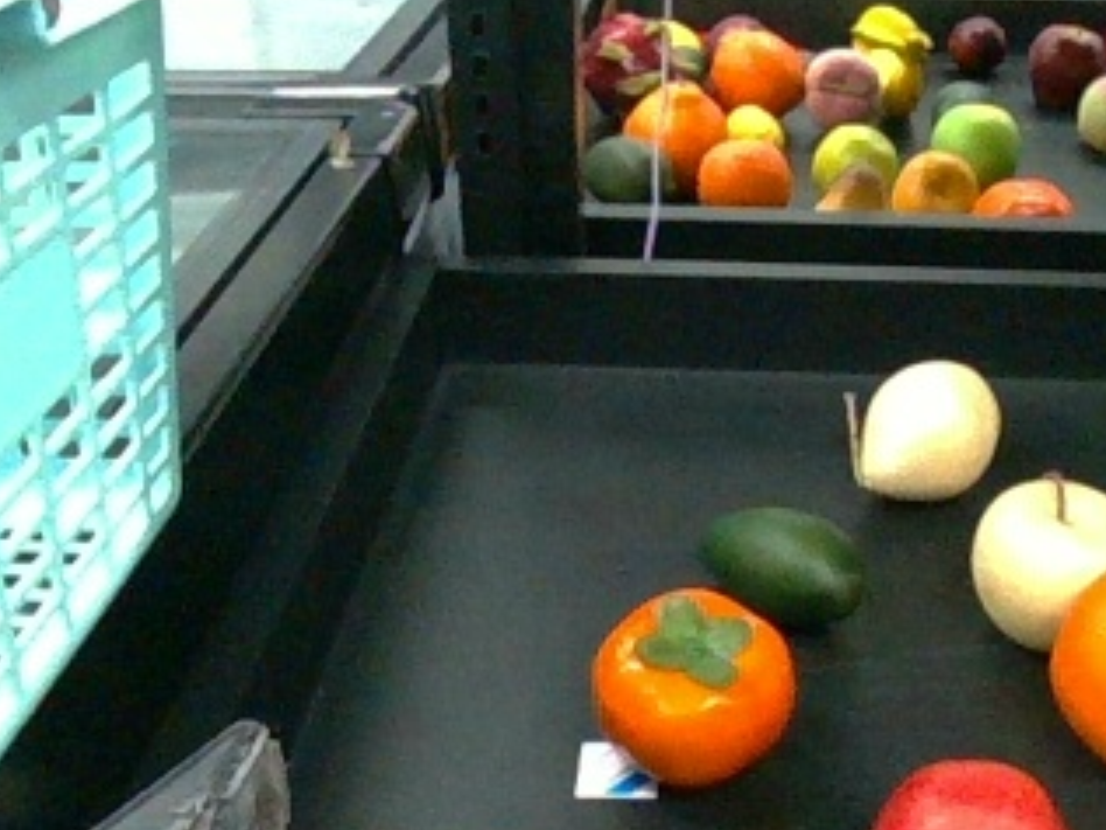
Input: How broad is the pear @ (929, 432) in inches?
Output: 3.3 inches
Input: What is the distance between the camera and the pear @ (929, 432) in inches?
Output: 30.9 inches
